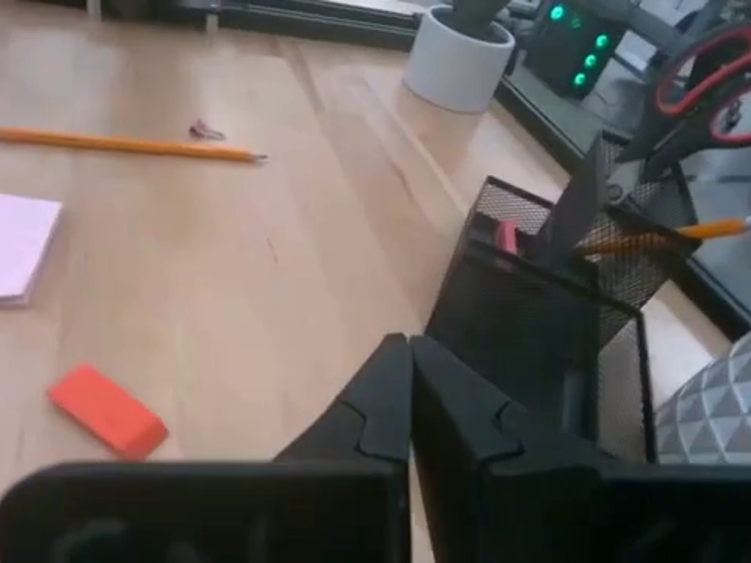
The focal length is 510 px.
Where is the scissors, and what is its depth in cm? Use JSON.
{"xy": [675, 132], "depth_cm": 31.0}
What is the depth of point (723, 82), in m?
0.298
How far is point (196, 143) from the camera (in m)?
0.371
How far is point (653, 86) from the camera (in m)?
0.314
